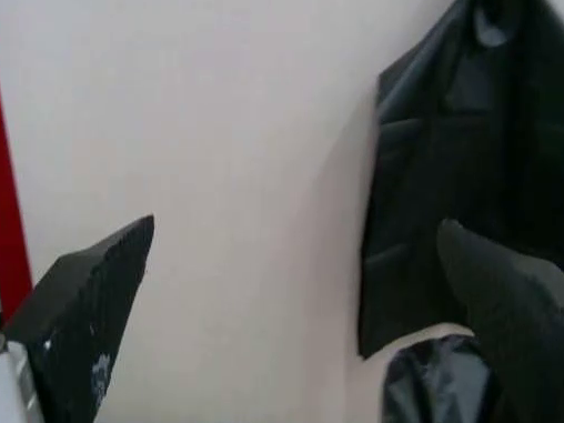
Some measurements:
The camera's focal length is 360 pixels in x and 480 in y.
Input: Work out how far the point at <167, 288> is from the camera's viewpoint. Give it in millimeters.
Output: 516mm
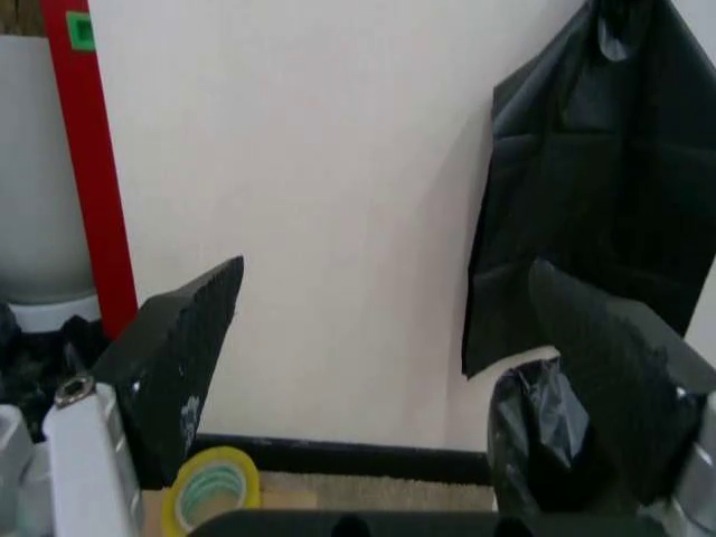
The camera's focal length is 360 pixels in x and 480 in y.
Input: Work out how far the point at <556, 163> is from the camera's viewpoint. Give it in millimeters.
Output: 415mm
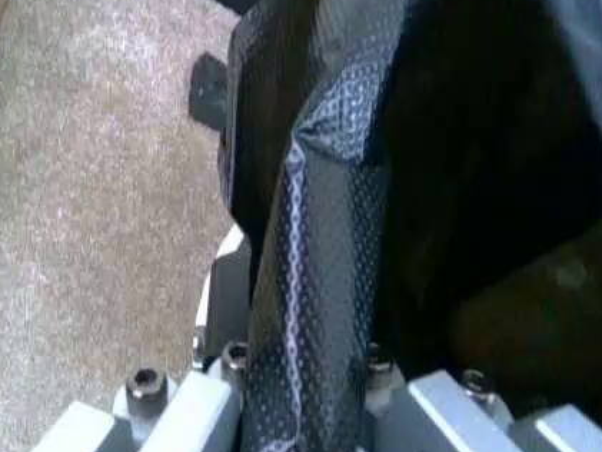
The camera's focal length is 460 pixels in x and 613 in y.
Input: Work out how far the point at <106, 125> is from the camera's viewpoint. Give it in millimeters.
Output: 406mm
